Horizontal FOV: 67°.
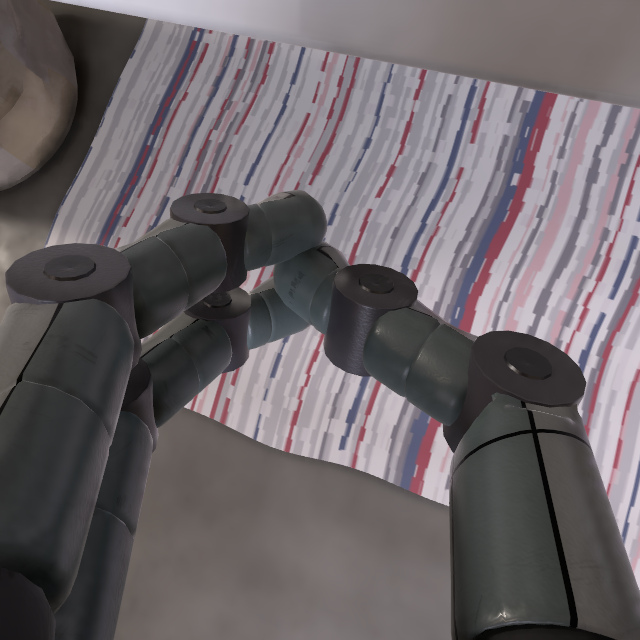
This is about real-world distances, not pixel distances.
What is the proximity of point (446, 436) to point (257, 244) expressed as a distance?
55 mm

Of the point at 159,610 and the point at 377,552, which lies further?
the point at 159,610

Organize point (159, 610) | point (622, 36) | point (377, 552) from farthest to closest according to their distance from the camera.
point (159, 610) > point (377, 552) > point (622, 36)

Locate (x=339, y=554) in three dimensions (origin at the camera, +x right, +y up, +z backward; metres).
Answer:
(0.018, -0.219, -0.452)

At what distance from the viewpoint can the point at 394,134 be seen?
1.643 feet

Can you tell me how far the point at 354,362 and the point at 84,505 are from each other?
63 millimetres

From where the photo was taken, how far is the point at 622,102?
0.106 metres

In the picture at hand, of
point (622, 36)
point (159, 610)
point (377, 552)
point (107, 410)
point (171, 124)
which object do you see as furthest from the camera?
point (171, 124)

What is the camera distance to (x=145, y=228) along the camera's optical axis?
0.541 metres

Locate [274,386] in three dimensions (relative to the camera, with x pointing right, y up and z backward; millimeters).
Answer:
(-45, -66, -483)

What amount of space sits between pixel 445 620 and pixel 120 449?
0.448 metres

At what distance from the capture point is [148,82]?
0.568 metres

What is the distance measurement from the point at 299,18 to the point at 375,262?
371 mm

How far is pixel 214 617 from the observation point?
0.465m

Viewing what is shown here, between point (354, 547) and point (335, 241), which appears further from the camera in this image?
point (335, 241)

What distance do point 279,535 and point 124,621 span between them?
18.1 cm

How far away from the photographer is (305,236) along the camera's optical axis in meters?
0.110

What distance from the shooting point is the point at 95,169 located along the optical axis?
562mm

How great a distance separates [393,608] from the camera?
1.430 feet

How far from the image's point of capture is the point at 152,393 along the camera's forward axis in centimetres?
9.2

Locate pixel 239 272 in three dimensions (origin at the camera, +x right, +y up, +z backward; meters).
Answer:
(-0.017, 0.010, -0.104)

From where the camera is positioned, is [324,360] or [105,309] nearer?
[105,309]

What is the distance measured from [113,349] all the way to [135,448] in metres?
0.022
